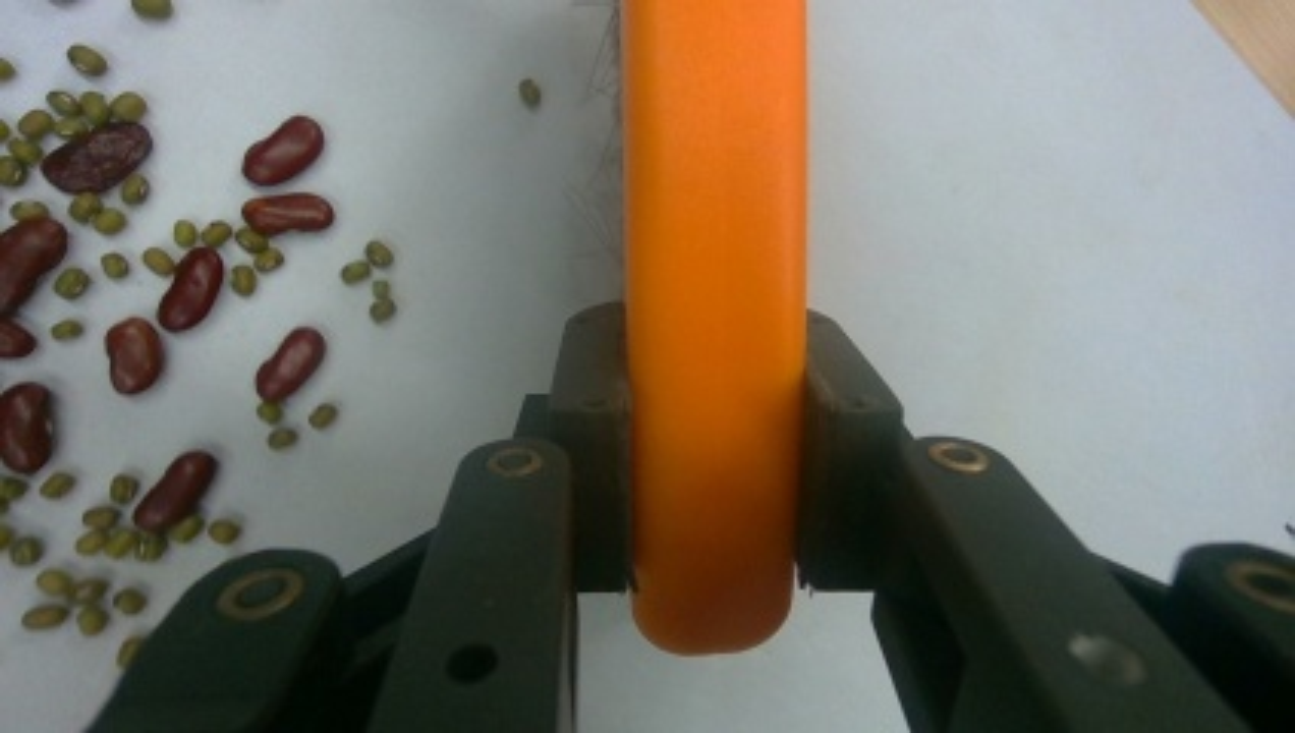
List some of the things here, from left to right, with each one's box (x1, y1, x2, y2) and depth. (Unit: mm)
- red kidney bean: [40, 122, 153, 192]; 117 mm
- red kidney bean: [104, 318, 165, 394]; 118 mm
- red kidney bean: [131, 452, 220, 531]; 119 mm
- red kidney bean: [156, 247, 223, 333]; 121 mm
- red kidney bean: [241, 116, 324, 186]; 127 mm
- red kidney bean: [241, 192, 333, 235]; 127 mm
- red kidney bean: [257, 327, 327, 403]; 126 mm

